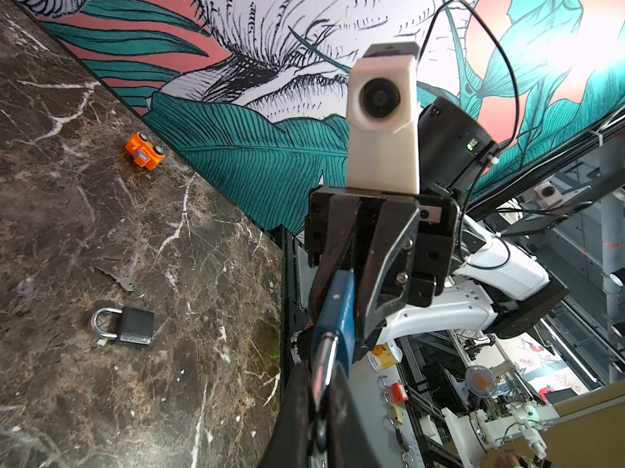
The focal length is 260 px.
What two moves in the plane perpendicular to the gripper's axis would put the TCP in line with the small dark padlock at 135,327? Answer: left 6.5 inches and down 4.0 inches
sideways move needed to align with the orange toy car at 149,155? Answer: left 9.0 inches
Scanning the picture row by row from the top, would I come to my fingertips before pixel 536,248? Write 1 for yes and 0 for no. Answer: 0
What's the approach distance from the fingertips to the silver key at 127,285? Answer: 6.1 inches
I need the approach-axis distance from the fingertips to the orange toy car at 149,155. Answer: 12.2 inches
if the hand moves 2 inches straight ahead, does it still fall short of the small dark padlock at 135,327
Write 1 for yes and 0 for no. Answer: 1
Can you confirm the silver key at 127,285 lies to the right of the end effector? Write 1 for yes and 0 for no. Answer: 0
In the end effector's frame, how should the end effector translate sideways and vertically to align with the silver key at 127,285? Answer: left 7.5 inches and down 3.3 inches
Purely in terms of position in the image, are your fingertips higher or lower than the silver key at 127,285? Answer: lower
